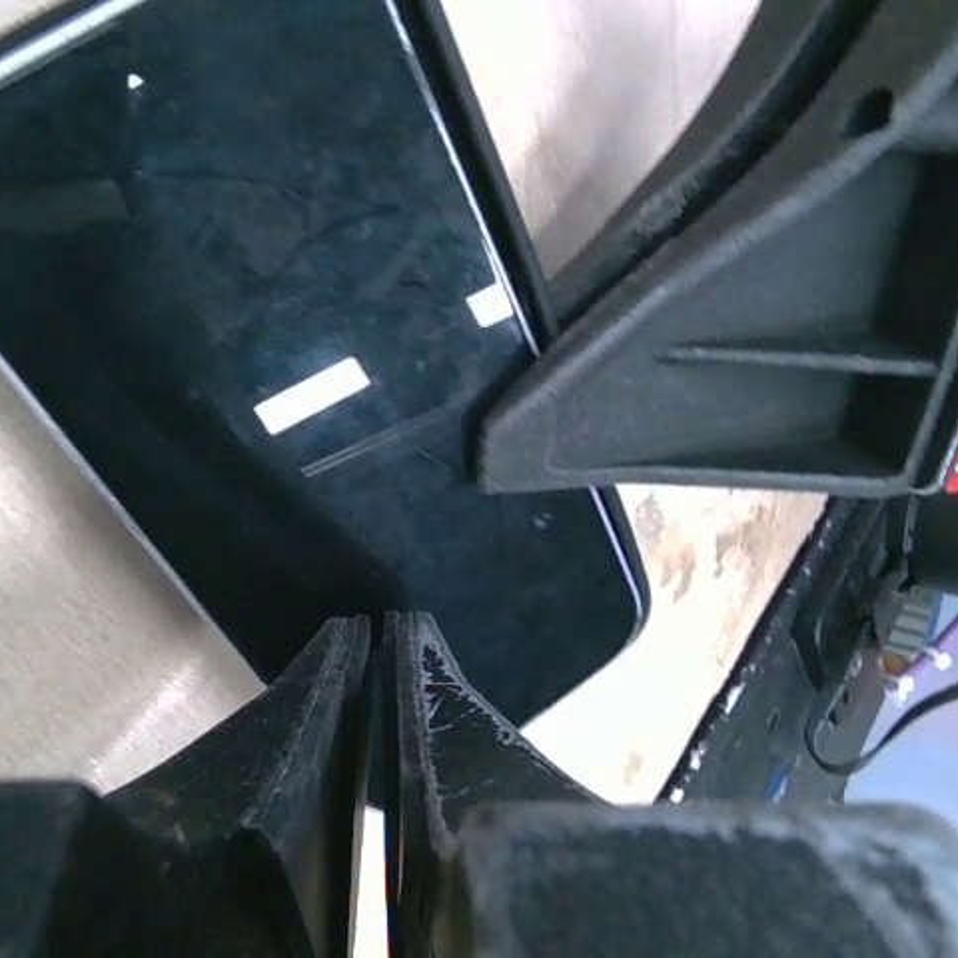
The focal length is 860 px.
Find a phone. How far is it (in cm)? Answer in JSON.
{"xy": [198, 224], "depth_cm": 11.7}
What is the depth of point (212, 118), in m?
0.113
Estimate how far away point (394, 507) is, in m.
0.147
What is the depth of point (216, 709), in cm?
16.3
